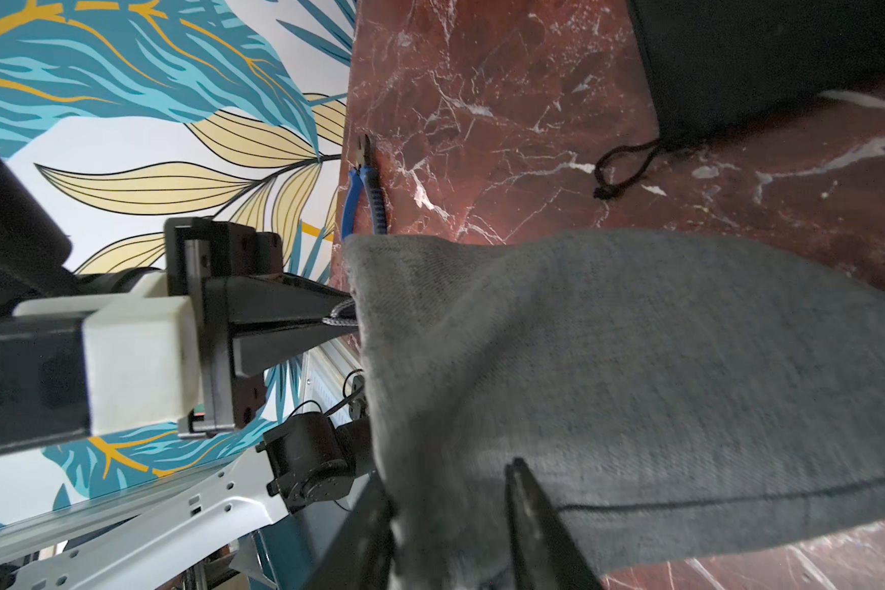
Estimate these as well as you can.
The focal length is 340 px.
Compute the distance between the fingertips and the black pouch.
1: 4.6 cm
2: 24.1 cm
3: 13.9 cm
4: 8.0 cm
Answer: 2
